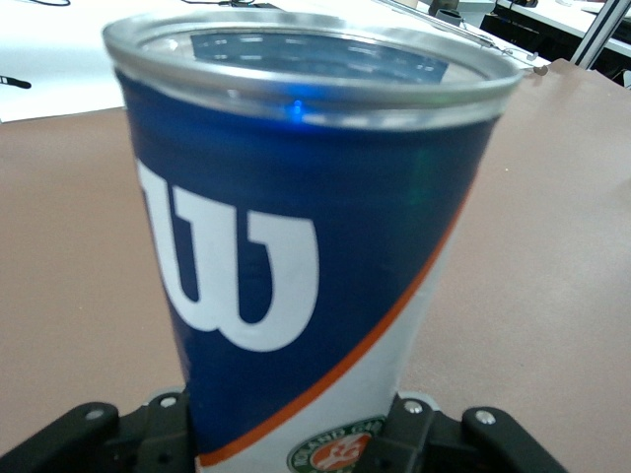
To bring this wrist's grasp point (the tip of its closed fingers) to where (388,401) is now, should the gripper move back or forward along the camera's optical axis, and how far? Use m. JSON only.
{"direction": "back", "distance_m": 0.058}

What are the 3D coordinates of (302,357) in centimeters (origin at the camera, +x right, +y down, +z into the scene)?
(-0.3, 2.3, 7.5)

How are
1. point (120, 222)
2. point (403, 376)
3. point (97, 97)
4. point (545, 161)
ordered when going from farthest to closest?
point (545, 161), point (97, 97), point (120, 222), point (403, 376)

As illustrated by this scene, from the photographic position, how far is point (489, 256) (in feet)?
1.209

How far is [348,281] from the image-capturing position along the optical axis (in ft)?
0.223

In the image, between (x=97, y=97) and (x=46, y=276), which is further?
(x=97, y=97)

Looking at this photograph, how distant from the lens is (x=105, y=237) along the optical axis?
298 millimetres

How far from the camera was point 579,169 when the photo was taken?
0.543 meters

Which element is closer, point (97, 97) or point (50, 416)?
point (50, 416)

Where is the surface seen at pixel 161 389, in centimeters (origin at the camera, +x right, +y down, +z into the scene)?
(-9.3, 8.8, 22.5)

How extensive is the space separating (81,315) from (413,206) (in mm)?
257

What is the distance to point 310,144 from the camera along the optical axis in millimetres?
55

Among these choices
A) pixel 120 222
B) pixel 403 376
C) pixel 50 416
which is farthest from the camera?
pixel 120 222

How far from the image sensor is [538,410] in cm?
25.9

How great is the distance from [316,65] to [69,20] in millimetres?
705

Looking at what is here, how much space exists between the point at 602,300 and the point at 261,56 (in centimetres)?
38.6

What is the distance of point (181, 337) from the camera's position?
0.272 ft

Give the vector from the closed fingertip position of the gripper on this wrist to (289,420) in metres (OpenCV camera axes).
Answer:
(0.004, -0.022, -0.078)

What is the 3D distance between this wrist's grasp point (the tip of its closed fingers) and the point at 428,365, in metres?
0.141

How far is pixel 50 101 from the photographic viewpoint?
1.393 ft

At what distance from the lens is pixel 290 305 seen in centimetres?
6.9

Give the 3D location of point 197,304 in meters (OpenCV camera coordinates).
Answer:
(-0.023, 0.012, 0.073)

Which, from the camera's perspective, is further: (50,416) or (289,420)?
(50,416)

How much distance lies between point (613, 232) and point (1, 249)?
1.953 feet

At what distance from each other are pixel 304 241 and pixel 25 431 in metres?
0.224

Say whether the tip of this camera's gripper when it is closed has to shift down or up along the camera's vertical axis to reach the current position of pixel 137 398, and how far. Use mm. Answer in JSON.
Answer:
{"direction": "down", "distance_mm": 29}

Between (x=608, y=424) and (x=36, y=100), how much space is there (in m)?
0.608
